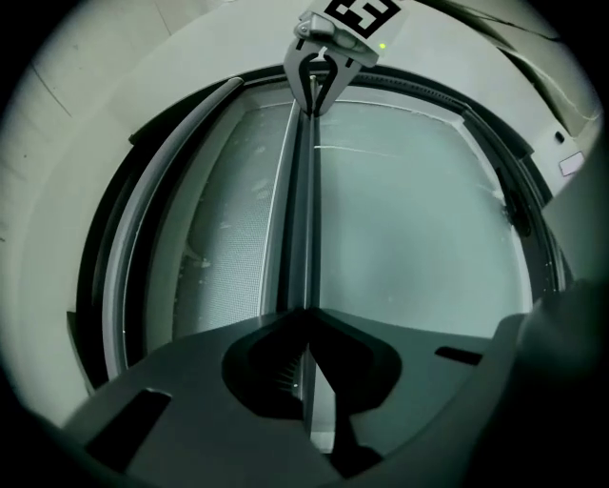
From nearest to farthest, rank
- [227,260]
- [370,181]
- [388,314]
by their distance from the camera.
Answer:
[388,314], [227,260], [370,181]

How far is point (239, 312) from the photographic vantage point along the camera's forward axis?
154 mm

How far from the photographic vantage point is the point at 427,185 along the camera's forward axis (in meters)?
0.194

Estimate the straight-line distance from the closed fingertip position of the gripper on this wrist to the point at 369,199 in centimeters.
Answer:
16.8

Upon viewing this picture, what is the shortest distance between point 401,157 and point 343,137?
11.7cm

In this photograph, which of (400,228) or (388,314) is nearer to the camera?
(388,314)

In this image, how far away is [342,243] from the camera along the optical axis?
175mm

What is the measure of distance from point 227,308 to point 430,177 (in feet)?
1.244

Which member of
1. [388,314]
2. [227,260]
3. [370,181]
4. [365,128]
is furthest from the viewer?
[365,128]

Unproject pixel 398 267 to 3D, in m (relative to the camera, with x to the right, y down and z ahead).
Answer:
(0.118, 0.032, 0.162)

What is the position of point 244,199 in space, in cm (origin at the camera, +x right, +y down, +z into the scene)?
(-9.1, -6.4, 20.1)

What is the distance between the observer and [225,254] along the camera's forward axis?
17.6cm

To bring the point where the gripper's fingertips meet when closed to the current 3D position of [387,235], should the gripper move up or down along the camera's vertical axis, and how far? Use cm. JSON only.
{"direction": "up", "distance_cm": 6.2}

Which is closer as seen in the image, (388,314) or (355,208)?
(388,314)

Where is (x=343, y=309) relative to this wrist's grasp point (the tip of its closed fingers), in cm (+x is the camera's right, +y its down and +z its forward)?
(3.5, 2.3, 4.1)

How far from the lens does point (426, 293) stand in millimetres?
148

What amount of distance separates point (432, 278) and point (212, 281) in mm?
291

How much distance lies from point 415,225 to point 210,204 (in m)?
0.315

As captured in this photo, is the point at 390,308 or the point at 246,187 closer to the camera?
the point at 390,308

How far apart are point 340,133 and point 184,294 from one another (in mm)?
393

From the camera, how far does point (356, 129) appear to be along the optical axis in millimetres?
251

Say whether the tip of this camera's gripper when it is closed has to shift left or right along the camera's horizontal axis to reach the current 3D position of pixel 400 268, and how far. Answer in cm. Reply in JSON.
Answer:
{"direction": "right", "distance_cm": 11.2}

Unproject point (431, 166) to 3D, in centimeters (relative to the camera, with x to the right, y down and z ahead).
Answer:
(24.3, -14.6, 20.5)

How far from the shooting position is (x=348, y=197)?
20.0 centimetres

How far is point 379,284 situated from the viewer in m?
0.157

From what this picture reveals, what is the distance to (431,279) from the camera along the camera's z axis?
15.2 cm

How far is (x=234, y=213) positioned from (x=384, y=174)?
24.4 cm
